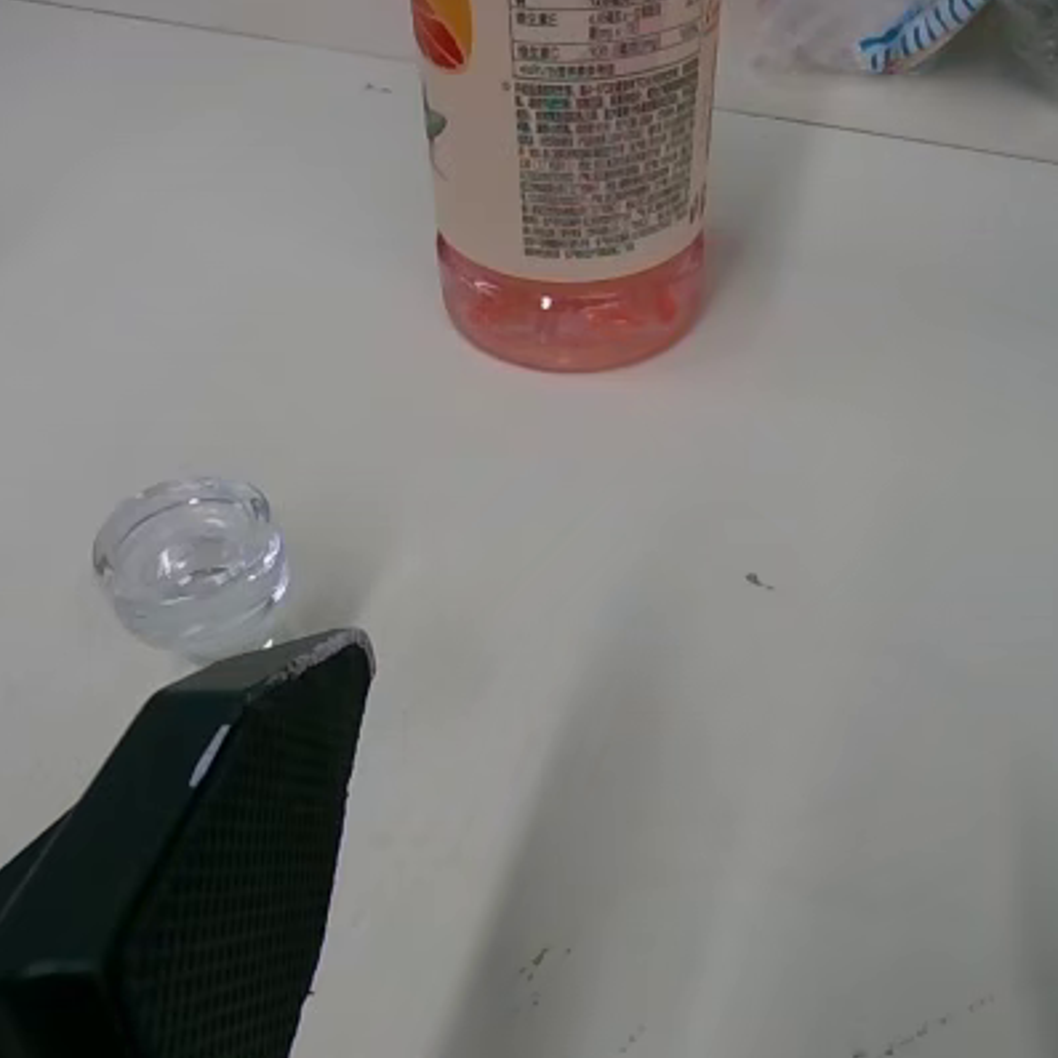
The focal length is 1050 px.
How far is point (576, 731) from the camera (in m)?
0.172
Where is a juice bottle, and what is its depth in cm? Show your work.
Pixel: (568, 147)
Edges: (430, 159), (707, 159)
Span in the image = 707 − 430 = 277 px
Real span ≈ 5.7 cm
Depth = focal length × real span ÷ span in the image = 1050 × 5.7 ÷ 277 = 21.6 cm
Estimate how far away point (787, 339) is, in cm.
24.4
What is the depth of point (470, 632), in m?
0.185
